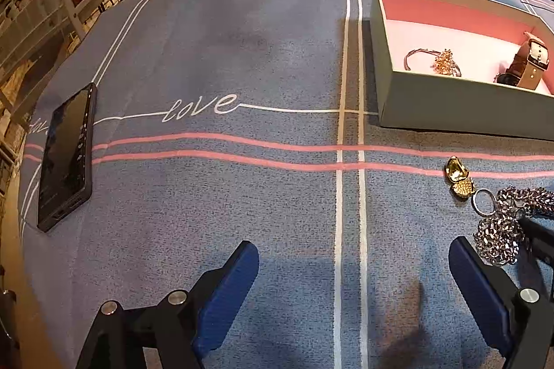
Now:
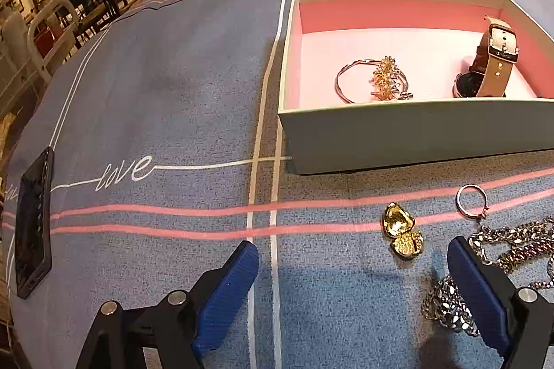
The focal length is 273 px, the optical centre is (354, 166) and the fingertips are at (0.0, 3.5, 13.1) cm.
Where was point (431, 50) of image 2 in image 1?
[478, 51]
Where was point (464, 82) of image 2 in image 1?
[503, 79]
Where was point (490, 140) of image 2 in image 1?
[523, 125]
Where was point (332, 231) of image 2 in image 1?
[408, 171]
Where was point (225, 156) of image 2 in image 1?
[312, 104]
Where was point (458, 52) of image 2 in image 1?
[497, 57]
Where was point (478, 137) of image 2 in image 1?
[514, 120]
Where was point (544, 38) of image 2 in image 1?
out of view
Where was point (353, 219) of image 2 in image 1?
[423, 165]
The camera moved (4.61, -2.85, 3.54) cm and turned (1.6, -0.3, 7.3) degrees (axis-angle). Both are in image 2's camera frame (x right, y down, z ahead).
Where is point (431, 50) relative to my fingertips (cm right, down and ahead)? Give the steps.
In image 1: (478, 51)
Lens distortion: too large to triangulate
Estimated depth ~ 21.0 cm
Right of the camera ~ 6.5 cm
Down from the camera ~ -9.8 cm
Offset = (right, down, depth) - fingertips = (6.5, -9.8, 21.0) - (0.0, 3.5, 13.1) = (6.5, -13.3, 7.9) cm
Between the fingers? no
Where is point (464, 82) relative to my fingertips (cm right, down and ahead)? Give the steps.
In image 1: (503, 79)
Lens distortion: too large to triangulate
Estimated depth ~ 18.1 cm
Right of the camera ~ 8.0 cm
Down from the camera ~ -6.2 cm
Offset = (right, down, depth) - fingertips = (8.0, -6.2, 18.1) - (0.0, 3.5, 13.1) = (8.0, -9.7, 5.0) cm
Between the fingers? no
